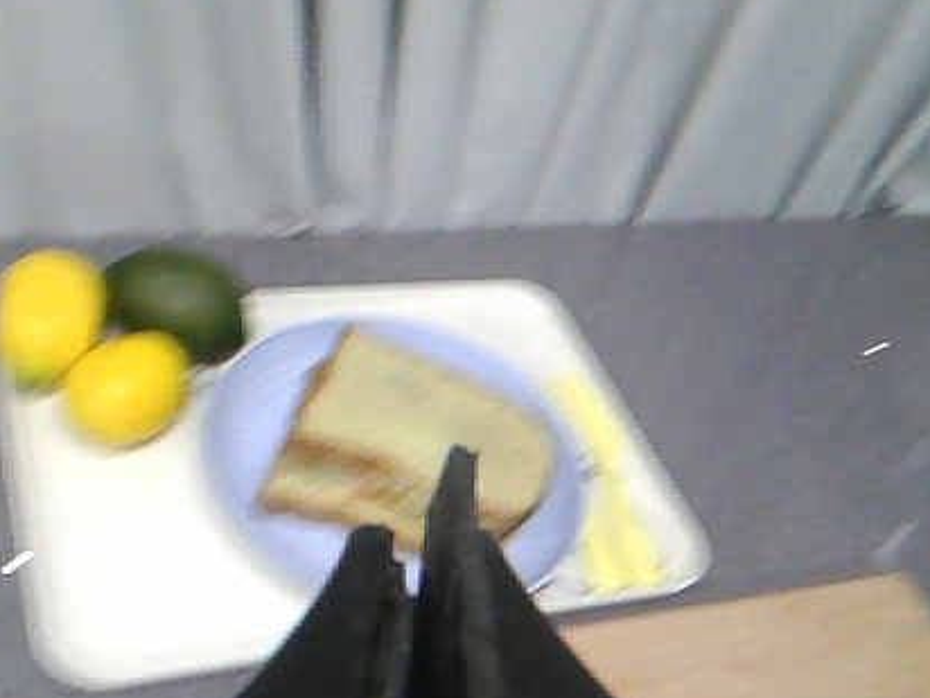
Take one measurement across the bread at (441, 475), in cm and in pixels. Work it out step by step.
Physical size: about 14.1 cm
Edges: (296, 411), (529, 514)
Size in the image = sqrt((529 - 296)^2 + (514 - 411)^2) = 255 px
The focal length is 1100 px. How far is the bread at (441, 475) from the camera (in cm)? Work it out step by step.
Depth = focal length * physical size / size in the image = 1100 * 14.1 / 255 = 60.8 cm
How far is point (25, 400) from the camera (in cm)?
64.7
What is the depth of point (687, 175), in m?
0.920
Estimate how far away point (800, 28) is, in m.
0.840
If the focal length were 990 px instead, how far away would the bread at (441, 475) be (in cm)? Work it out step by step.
Depth = focal length * physical size / size in the image = 990 * 14.1 / 255 = 54.7 cm
